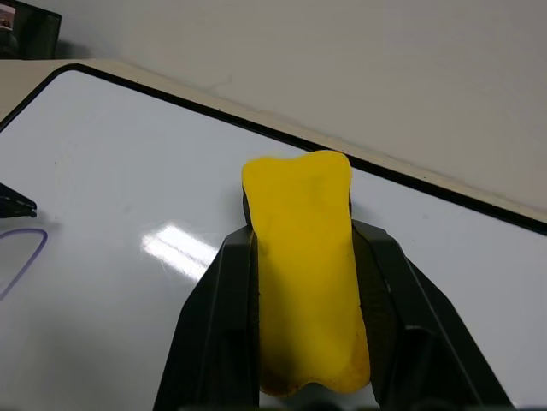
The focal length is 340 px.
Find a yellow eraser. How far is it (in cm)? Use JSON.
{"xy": [312, 325], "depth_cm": 8.6}
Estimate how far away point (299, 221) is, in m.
0.10
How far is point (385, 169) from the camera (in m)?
0.13
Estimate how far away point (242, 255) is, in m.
0.08
